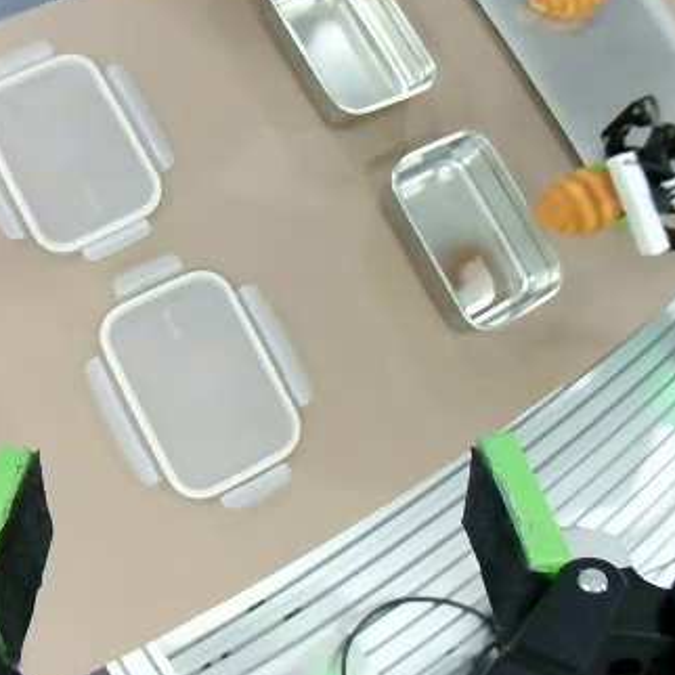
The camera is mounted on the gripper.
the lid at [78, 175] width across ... 130 mm
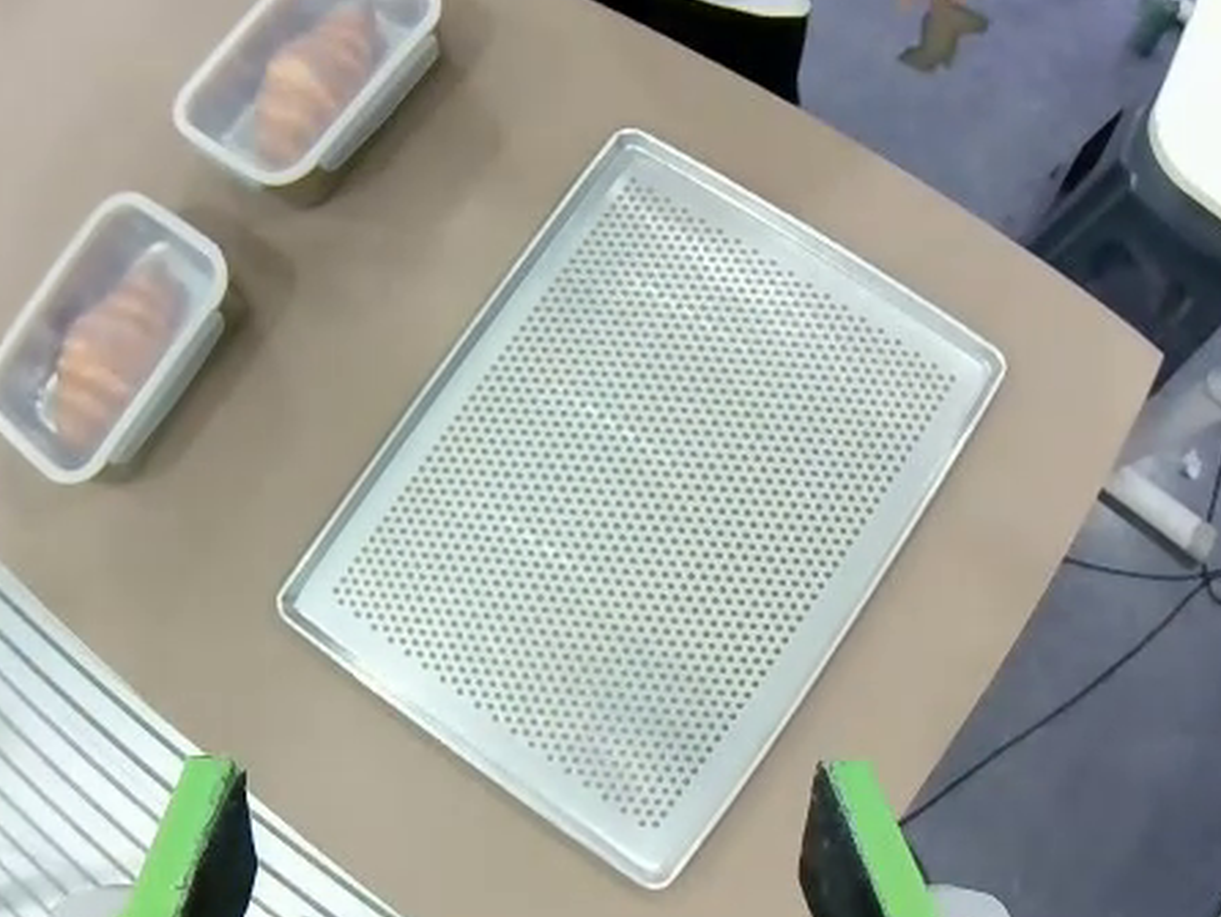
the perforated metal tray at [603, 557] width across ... 307 mm
